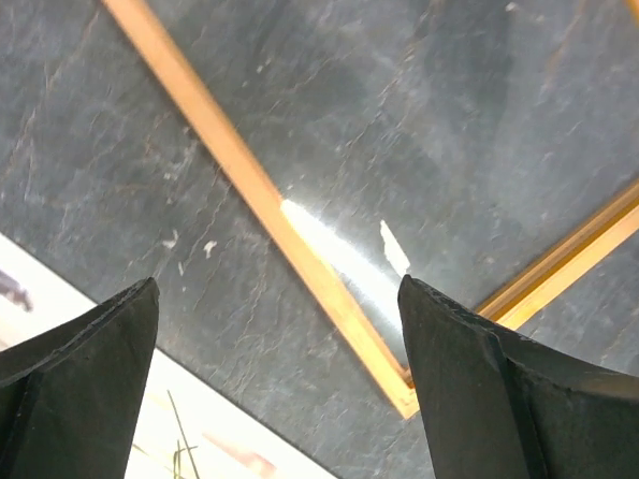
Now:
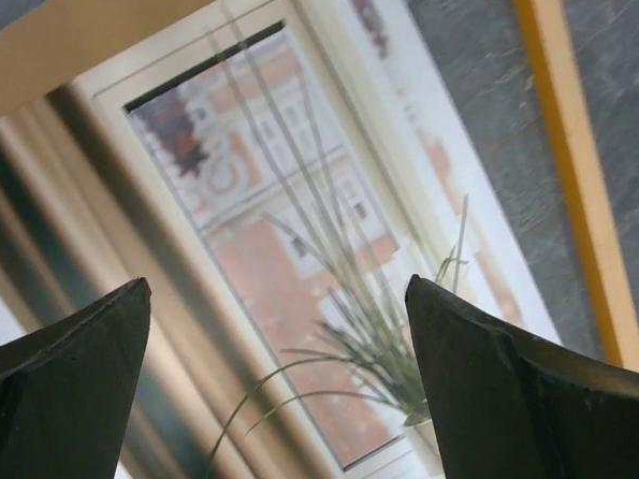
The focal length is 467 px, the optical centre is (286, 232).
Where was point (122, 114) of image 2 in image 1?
out of view
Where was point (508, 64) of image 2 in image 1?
[153, 263]
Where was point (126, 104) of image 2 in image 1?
out of view
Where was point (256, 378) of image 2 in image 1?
out of view
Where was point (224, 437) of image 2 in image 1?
out of view
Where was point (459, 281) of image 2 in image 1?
[198, 465]
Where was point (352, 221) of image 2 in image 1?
hidden
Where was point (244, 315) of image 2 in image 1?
out of view
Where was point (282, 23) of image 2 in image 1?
out of view
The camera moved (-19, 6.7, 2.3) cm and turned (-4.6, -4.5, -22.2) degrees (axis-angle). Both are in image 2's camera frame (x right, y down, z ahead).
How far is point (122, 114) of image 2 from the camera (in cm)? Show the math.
In image 1: out of view, so can't triangulate
Depth ~ 25.3 cm
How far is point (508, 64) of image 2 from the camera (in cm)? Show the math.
In image 1: (153, 263)
Lens distortion: small
Corrected for the turn = (153, 263) rotated by (4.6, 4.5, 22.2) degrees = (196, 181)
Disparity in x = 196 - 508 = -312 px
Pixels from centre = 196 - 286 = -90 px
Depth = (focal length * move right - pixels from centre * move ahead) / disparity = (467 * (-19) - (-90) * 2.3) / (-312) = (-8873 - (-207)) / (-312) = -8666 / (-312) = 27.8 cm
